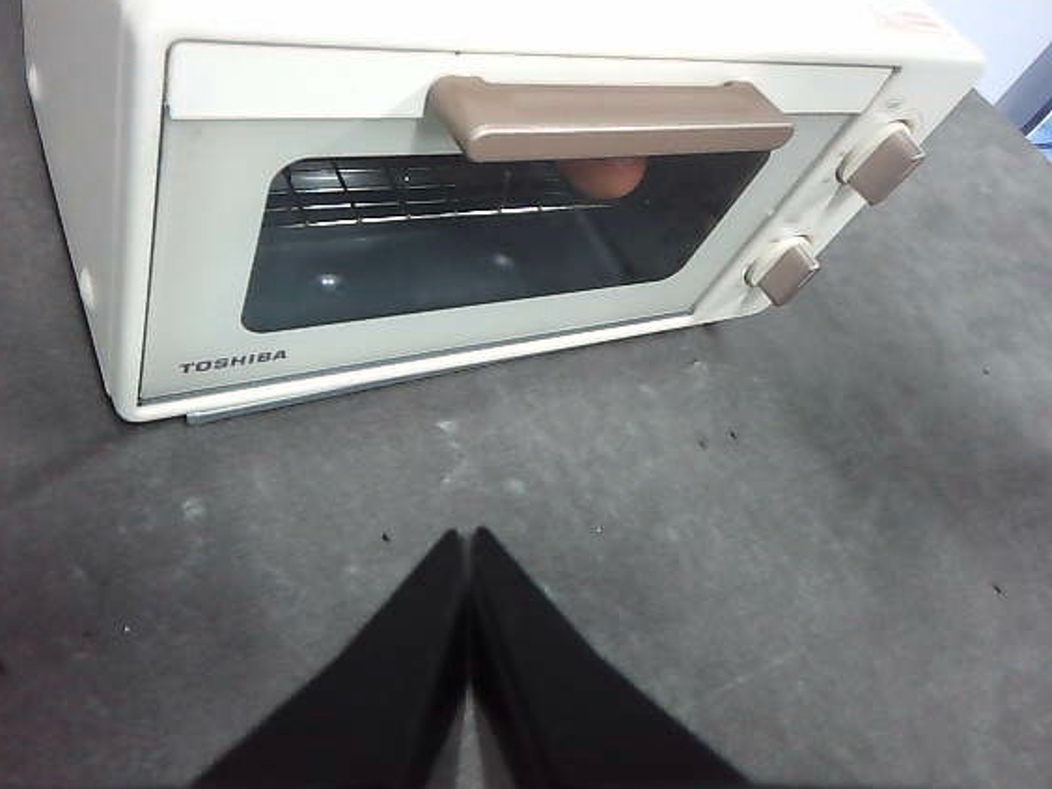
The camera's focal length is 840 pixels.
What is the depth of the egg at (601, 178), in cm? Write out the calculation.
True size ≈ 2.9 cm
Edges: (566, 178), (642, 178)
Apparent size = 642 - 566 = 76 px
Distance = focal length × true size / apparent size = 840 × 2.9 / 76 = 32.1 cm
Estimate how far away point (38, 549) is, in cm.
31.2
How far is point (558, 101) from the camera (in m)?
0.261
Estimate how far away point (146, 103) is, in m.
0.216
